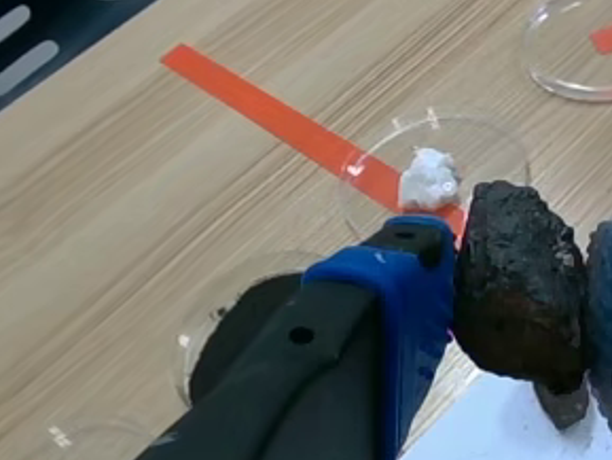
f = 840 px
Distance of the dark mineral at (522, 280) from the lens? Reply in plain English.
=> Close to 12.4 cm.
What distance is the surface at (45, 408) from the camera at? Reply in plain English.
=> 39.4 cm.
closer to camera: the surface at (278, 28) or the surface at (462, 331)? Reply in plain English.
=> The surface at (462, 331), it seems.
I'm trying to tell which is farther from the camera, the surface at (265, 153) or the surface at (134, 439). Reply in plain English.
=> That's the surface at (265, 153).
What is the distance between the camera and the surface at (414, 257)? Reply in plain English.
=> I'd say 12.1 cm.
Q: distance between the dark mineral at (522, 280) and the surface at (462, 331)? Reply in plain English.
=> About 1.7 cm apart.
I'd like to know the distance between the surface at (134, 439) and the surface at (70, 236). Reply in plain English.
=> 14.3 cm or so.
